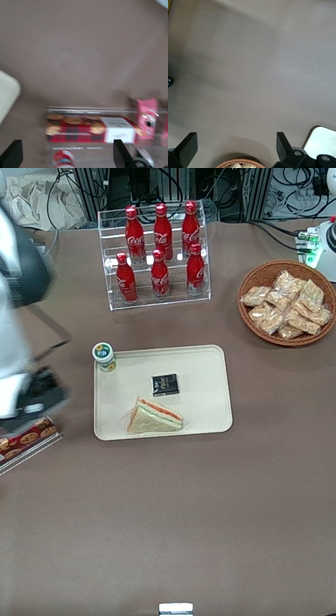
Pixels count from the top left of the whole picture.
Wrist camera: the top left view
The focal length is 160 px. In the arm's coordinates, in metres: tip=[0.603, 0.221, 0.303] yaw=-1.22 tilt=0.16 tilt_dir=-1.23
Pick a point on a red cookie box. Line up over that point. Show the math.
Red cookie box: at (85, 129)
Going straight down, the gripper lands at: (59, 92)
Offset right in the image ≈ 0.055 m
Offset up in the image ≈ -0.074 m
Image right, in the arm's axes = (cos(yaw), sin(yaw)) = (cos(-1.22), sin(-1.22)) = (0.344, -0.939)
Image up, in the arm's axes = (-sin(yaw), cos(yaw)) = (0.939, 0.344)
Move = offset right · image right + offset up · image up = 0.055 · (0.344, -0.939) + (-0.074) · (0.939, 0.344) = (-0.051, -0.077) m
Target = tip + move = (0.603, 0.221) + (-0.051, -0.077) = (0.552, 0.144) m
Distance to move = √((-0.051)² + (-0.077)²) = 0.092 m
Lined up before moving (within 0.02 m)? 0.092 ≥ 0.02, so no
